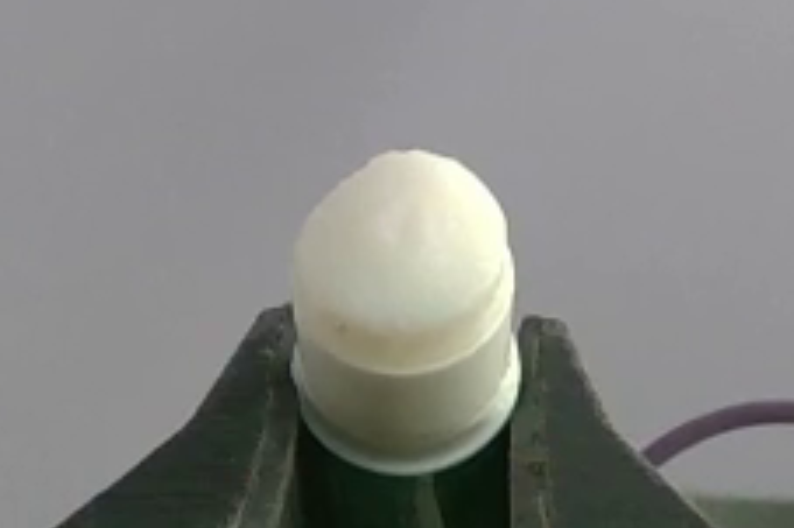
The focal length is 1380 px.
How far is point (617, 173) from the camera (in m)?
0.727
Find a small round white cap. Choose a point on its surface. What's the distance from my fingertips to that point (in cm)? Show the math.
Where the fingertips would meet: pixel (425, 345), depth ≈ 14.9 cm
Small round white cap: pixel (400, 267), depth ≈ 10.8 cm
Forward = object depth − fingertip depth = 10.8 − 14.9 = -4.1 cm
Right of the fingertips ≈ 0.0 cm
Down from the fingertips ≈ -1.1 cm
Distance = √(forward² + right² + down²) = √((-4.1)² + 0.0² + (-1.1)²) = 4.2 cm
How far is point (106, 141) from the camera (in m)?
0.720
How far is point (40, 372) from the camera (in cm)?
73.7
